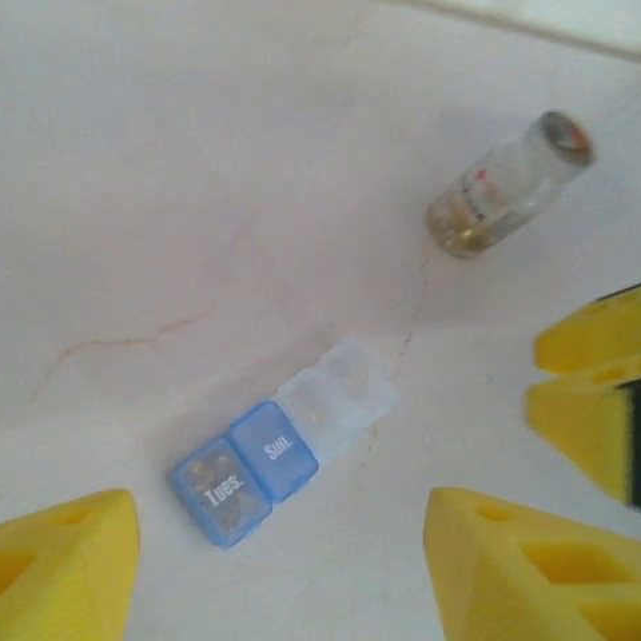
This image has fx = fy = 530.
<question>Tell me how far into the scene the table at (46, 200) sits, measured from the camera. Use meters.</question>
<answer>0.258 m.</answer>
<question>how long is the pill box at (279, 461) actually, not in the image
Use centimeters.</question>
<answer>4.0 cm.</answer>
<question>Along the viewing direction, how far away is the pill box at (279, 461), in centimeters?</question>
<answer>22.7 cm.</answer>
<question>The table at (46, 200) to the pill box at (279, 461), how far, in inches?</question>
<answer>6.6 in.</answer>
